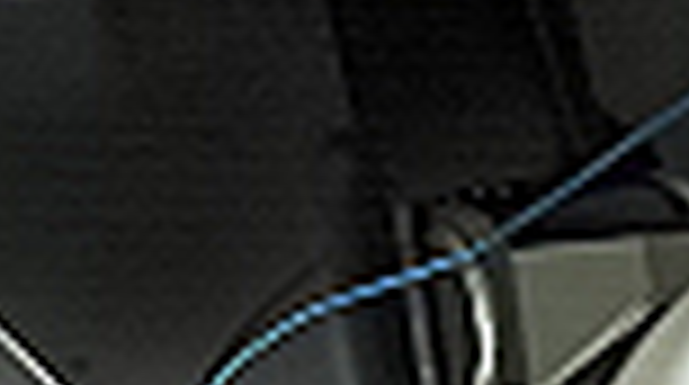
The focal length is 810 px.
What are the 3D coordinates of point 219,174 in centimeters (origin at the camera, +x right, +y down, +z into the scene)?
(-6.9, -1.0, 46.4)

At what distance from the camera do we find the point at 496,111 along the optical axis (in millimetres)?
575

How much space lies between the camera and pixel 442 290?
42.8 cm

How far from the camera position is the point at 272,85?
48.5 cm

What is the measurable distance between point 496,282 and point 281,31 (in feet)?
0.664

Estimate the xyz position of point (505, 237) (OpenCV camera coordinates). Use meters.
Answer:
(0.082, 0.023, 0.405)

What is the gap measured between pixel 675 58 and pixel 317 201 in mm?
324

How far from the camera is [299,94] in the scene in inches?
19.19

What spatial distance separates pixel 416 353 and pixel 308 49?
193 millimetres

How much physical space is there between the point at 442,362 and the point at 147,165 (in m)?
0.194

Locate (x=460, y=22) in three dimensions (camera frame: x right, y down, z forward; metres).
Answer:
(0.085, -0.122, 0.589)

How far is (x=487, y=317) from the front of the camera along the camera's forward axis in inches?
15.82

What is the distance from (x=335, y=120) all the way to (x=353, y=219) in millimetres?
62

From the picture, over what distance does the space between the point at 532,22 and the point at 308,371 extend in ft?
1.064

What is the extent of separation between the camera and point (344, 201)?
47.3cm

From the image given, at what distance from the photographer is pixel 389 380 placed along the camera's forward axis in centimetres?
44.8

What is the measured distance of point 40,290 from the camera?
0.429 metres

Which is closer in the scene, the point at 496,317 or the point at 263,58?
the point at 496,317

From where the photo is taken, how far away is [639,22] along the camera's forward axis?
2.001 feet

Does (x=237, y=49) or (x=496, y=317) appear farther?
(x=237, y=49)
